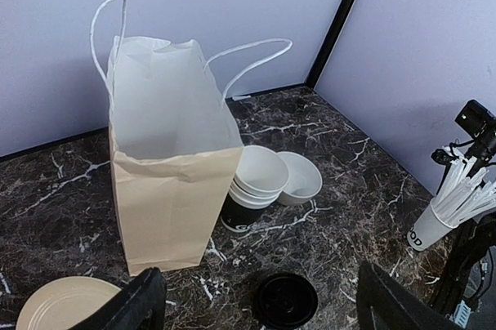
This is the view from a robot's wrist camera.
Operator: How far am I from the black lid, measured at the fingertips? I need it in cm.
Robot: 33.4 cm
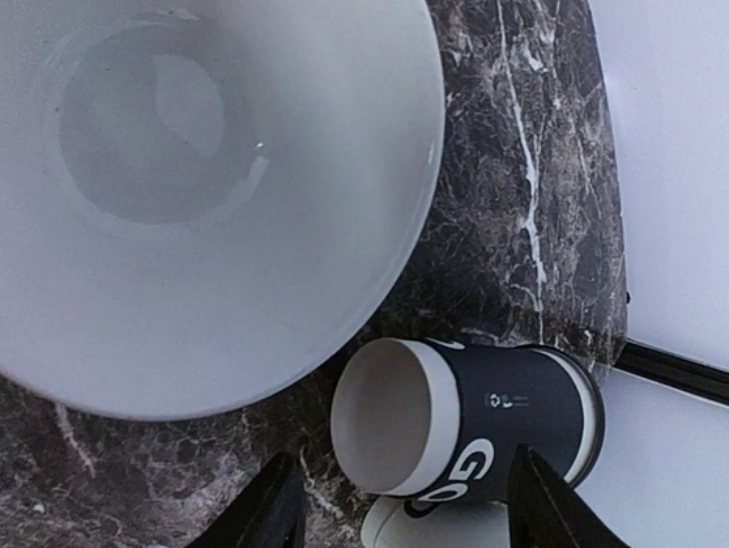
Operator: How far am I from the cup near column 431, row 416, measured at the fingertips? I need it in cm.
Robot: 4.9 cm
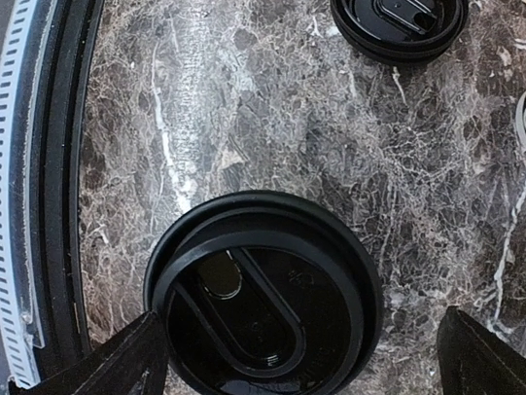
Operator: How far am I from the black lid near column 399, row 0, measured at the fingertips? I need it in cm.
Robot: 20.6 cm
